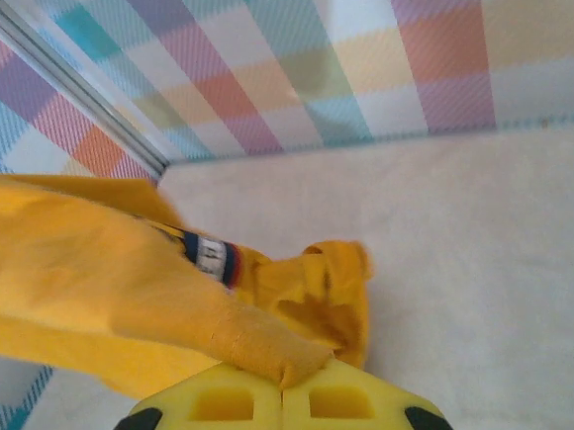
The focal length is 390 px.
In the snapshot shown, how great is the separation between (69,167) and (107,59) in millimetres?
223

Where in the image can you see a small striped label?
(212, 259)

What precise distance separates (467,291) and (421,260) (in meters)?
0.06

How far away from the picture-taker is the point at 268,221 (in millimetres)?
616

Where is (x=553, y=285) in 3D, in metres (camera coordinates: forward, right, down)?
(0.380, 0.258, 0.068)

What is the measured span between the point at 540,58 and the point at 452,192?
173 mm

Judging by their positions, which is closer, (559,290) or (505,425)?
(505,425)

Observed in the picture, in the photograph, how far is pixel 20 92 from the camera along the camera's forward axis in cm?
67.0

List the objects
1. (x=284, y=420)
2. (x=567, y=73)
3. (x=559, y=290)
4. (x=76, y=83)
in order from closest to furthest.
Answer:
(x=284, y=420) → (x=559, y=290) → (x=567, y=73) → (x=76, y=83)

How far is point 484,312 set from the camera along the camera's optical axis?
1.295 ft

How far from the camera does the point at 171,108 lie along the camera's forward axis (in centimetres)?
73.2

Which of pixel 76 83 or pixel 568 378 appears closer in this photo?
pixel 568 378

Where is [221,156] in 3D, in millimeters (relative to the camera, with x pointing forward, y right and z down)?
(815, -139, -122)

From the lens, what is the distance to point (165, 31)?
1.893 ft

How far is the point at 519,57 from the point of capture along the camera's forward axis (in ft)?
1.47

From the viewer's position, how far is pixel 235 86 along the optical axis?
0.63 metres

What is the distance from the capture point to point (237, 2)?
19.70 inches

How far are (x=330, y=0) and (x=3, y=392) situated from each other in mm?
798
